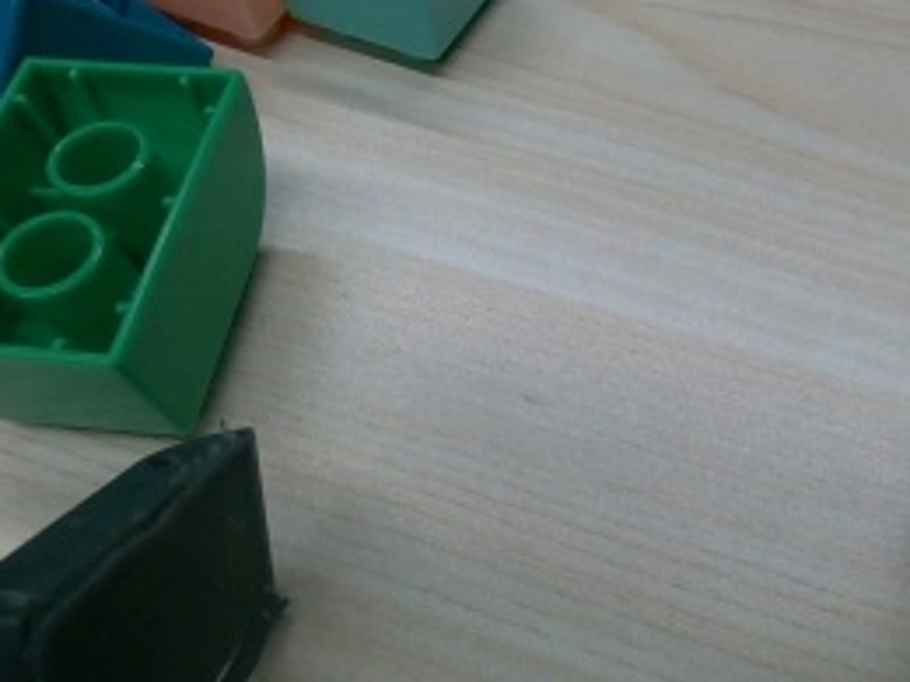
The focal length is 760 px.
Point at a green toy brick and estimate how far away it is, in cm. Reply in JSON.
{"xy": [54, 309], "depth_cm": 9.3}
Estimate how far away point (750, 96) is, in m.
0.14
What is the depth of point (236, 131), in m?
0.11
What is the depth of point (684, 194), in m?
0.13
